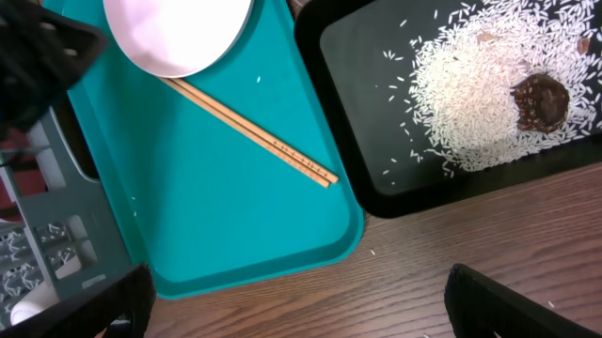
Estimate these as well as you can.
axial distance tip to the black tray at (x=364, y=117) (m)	0.199
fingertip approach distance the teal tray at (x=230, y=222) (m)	0.215
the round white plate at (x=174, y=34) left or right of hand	left
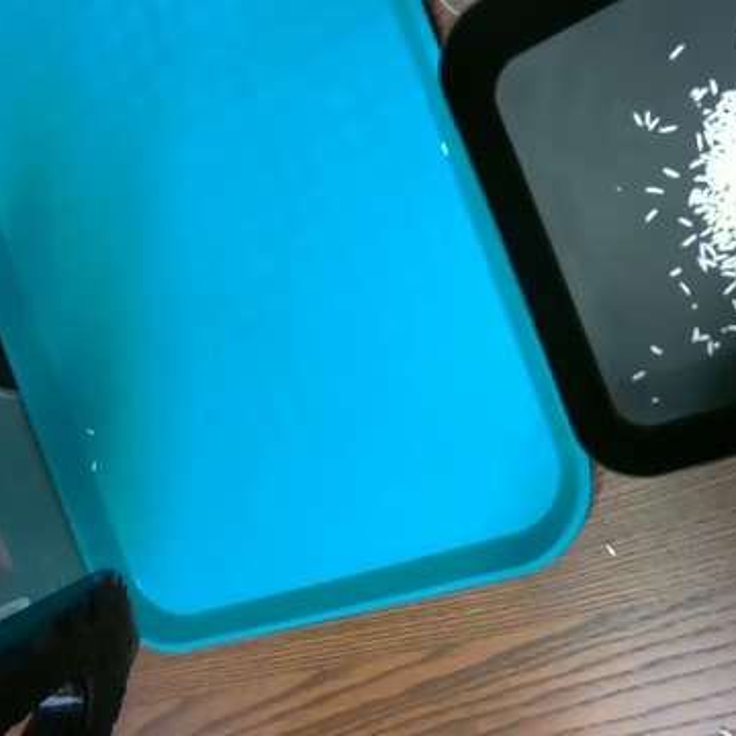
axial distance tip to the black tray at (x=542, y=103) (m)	0.223
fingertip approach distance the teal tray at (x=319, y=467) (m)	0.214
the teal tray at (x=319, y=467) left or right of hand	left
